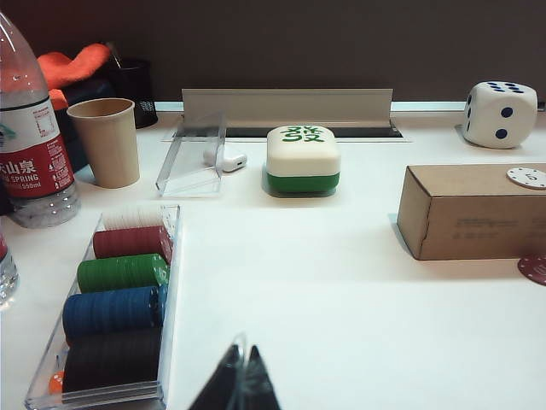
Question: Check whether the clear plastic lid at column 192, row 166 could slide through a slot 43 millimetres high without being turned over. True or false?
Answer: True

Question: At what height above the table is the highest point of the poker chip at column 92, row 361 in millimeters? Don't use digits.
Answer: Thirty-seven millimetres

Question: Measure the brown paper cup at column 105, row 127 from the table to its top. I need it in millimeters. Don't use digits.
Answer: Ninety-three millimetres

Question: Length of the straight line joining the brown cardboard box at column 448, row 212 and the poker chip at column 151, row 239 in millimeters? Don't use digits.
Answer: Two hundred fifty-three millimetres

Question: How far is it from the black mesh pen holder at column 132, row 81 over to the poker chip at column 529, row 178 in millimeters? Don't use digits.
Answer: Five hundred seventy-six millimetres

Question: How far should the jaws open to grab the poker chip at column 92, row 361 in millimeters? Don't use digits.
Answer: Thirty-two millimetres

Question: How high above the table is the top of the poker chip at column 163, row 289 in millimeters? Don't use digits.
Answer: Thirty-five millimetres

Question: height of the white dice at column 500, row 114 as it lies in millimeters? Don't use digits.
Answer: Eighty-one millimetres

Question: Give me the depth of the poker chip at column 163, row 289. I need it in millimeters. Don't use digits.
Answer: Two hundred seventy-six millimetres

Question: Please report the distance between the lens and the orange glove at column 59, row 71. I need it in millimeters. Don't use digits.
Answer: Five hundred sixty-one millimetres

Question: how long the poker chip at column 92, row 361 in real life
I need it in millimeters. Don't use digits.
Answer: Fifty-two millimetres

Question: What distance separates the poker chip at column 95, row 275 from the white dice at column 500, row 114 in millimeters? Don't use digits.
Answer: Five hundred fifty-five millimetres

